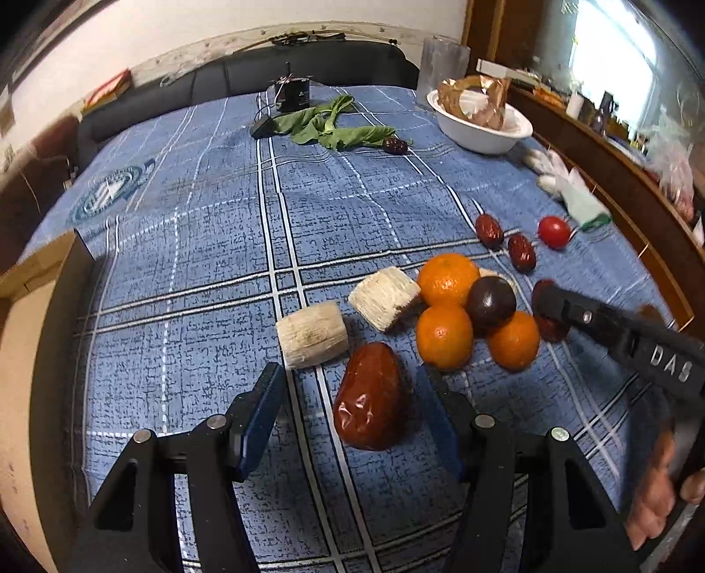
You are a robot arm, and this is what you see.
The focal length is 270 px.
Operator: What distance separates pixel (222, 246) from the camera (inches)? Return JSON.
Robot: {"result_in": 6.7}
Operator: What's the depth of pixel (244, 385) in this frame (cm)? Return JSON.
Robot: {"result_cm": 12.0}
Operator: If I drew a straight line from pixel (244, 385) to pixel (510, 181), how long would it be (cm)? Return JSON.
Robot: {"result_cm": 31.5}
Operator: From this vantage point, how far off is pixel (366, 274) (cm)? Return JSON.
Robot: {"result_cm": 16.3}
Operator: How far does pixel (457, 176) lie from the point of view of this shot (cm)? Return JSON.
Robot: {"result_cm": 24.0}
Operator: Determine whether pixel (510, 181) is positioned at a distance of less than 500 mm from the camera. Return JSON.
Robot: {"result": true}
